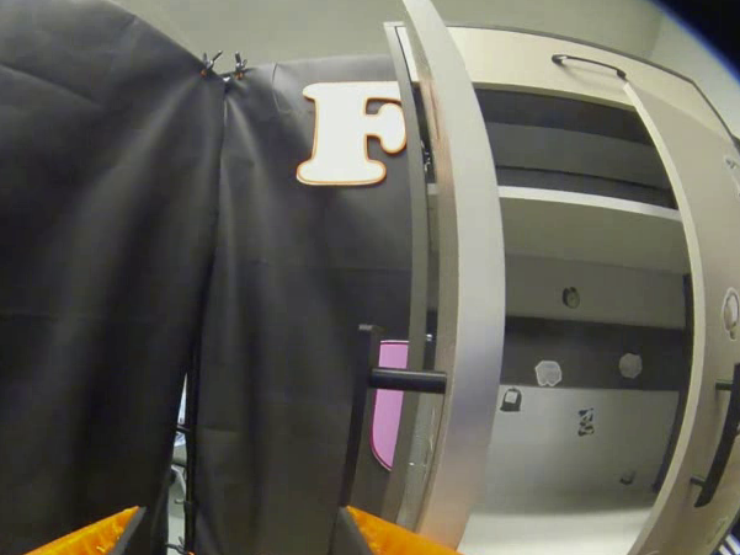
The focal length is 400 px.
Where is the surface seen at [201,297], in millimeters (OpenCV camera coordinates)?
(-311, 37, 683)

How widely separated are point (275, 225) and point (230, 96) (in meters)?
0.444

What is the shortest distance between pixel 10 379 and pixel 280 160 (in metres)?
0.683

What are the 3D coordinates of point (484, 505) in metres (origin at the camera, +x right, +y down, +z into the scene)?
(0.212, 0.381, 0.511)

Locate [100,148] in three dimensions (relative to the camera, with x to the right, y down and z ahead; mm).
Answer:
(-375, -244, 463)

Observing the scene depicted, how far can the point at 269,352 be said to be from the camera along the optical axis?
0.713 metres

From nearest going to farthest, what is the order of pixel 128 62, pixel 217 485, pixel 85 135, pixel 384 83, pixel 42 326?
1. pixel 42 326
2. pixel 85 135
3. pixel 128 62
4. pixel 217 485
5. pixel 384 83

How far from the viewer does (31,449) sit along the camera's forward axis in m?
0.301

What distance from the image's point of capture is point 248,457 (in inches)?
26.28

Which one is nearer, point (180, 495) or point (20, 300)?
point (20, 300)

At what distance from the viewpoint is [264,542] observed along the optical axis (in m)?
0.651

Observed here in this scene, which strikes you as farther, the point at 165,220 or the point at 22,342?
the point at 165,220

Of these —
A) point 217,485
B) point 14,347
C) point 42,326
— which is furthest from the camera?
point 217,485

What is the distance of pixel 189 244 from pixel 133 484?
49.3 centimetres

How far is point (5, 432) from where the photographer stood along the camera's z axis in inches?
10.71

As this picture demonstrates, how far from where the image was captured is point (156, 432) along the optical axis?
530 millimetres

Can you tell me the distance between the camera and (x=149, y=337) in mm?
542

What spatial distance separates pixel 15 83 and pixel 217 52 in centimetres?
71.9

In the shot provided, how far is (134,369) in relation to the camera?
0.502 m

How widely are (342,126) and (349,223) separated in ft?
0.802

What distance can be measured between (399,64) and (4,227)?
52.3 cm

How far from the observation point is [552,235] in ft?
1.666
